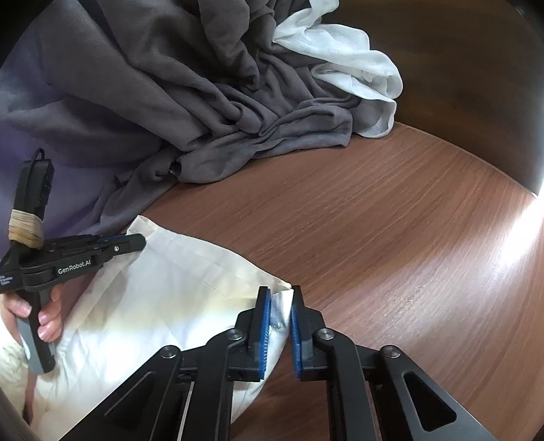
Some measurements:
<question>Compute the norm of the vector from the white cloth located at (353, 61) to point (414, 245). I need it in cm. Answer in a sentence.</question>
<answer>distance from the white cloth located at (353, 61) to point (414, 245) is roughly 19.9cm</answer>
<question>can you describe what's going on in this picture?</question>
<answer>a white cloth is being held up at two points, by the black jaws at the bottom and by another black gripper in someone's hand on the left. behind it there's a heap of grey fabric with a white piece on top, all on a shiny brown surface.</answer>
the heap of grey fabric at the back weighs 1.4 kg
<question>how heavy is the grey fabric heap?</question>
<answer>1.4 kg</answer>
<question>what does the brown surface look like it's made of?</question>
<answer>wood, or a wood-look finish</answer>
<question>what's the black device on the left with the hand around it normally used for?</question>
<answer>it's a hand-held gripper used for grabbing and holding things.</answer>
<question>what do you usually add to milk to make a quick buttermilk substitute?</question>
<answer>lemon juice or vinegar</answer>
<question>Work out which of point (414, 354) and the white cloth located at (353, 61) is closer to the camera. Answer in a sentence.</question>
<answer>Comparing point (414, 354) and the white cloth located at (353, 61), the smaller distance from the camera belongs to point (414, 354).</answer>
